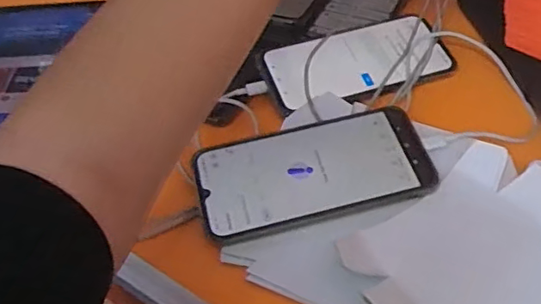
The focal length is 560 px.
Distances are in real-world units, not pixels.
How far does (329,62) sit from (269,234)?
0.18m

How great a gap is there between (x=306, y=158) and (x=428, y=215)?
0.09 m

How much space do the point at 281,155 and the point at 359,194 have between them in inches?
2.53

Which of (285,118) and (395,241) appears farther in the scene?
(285,118)

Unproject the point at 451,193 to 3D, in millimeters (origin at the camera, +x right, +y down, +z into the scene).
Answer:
(127, 29, 395)

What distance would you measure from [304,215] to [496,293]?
129 millimetres

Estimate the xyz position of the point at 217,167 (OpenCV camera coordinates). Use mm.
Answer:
(-39, 11, 410)

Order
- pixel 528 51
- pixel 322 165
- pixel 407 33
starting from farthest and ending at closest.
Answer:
1. pixel 407 33
2. pixel 528 51
3. pixel 322 165

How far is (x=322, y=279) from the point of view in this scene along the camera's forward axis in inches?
13.95

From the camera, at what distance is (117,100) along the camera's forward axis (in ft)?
0.82

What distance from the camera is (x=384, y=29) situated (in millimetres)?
516

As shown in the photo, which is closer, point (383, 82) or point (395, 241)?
point (395, 241)

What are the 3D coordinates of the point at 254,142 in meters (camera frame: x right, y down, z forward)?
(-0.012, -0.008, 0.421)

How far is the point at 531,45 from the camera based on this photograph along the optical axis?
1.481 ft

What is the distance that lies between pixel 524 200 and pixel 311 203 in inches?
5.80

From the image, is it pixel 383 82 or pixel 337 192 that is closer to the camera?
pixel 337 192

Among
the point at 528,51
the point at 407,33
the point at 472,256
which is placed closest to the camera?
the point at 472,256

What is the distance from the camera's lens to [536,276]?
35.4 cm

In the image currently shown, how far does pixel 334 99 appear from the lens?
467 millimetres

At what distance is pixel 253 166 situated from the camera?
1.343 ft

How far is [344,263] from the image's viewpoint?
35.2cm

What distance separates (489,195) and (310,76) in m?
0.17

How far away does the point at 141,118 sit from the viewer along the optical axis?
0.840 ft
